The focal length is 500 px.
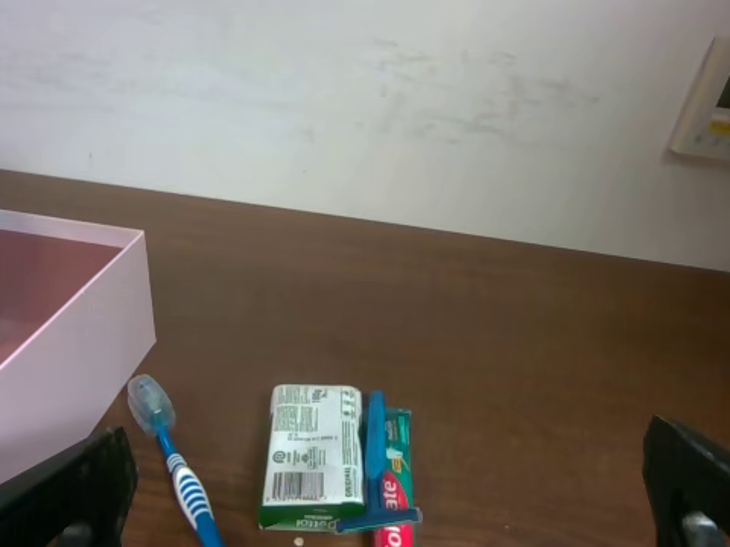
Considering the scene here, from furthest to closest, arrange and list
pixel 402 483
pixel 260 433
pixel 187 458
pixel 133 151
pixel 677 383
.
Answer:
pixel 133 151, pixel 677 383, pixel 260 433, pixel 187 458, pixel 402 483

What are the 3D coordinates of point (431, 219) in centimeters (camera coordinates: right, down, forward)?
(8.4, -6.8, 62.7)

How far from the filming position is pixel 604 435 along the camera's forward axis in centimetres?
34.6

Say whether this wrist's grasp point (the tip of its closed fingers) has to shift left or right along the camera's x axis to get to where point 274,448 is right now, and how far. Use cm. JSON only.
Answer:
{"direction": "left", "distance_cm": 4.9}

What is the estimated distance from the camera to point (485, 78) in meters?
0.539

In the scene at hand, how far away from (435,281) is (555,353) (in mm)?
140

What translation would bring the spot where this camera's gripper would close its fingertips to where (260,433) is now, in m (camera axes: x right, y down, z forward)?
(-0.066, 0.066, 0.215)

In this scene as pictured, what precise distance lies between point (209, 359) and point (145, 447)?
85 millimetres

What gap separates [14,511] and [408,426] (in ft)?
0.873

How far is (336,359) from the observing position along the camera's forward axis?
1.253 ft

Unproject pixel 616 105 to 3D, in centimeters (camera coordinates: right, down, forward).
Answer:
(28.1, -18.8, 54.4)

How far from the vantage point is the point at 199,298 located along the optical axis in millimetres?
431

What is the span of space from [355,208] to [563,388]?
34.0cm

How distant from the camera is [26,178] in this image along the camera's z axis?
0.598 meters

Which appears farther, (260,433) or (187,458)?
(260,433)

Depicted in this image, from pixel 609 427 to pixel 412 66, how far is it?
405 millimetres

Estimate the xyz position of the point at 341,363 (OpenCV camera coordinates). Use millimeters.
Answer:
(-18, 69, 379)

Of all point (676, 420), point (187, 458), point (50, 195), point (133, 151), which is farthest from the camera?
point (133, 151)

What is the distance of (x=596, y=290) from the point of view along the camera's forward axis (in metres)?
0.542

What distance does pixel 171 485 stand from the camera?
0.270 metres

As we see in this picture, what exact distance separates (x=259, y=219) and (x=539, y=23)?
14.68 inches

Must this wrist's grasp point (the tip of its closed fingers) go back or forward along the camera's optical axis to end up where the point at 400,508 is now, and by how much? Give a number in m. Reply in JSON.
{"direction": "forward", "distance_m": 0.153}

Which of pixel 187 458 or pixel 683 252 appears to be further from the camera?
pixel 683 252

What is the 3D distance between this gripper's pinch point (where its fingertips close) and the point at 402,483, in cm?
18.8

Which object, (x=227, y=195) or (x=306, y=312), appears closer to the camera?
(x=306, y=312)

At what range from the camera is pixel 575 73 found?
0.531 meters

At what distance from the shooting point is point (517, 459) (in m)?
0.318
